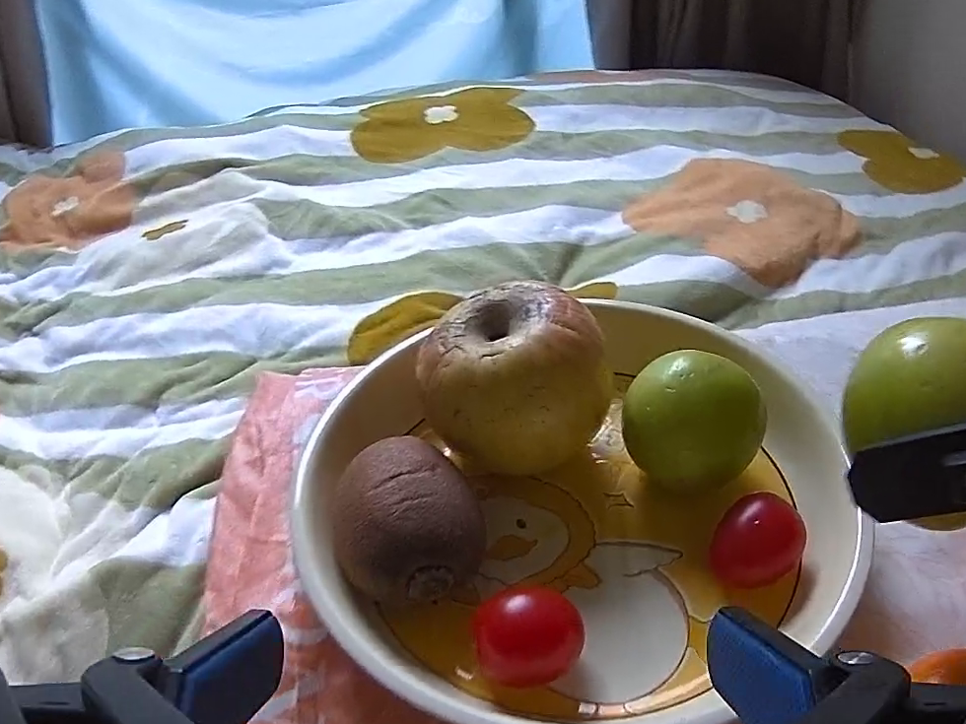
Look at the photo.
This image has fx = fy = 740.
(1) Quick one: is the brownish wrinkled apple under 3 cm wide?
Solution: No.
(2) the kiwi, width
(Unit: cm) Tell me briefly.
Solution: I'd say 4.9 cm.
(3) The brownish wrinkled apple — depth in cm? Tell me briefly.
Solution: Looks like 24.1 cm.
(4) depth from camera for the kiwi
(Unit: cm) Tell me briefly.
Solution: About 22.6 cm from the camera.
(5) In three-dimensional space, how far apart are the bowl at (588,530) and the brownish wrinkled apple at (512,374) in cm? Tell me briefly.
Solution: Around 6.4 cm, point to point.
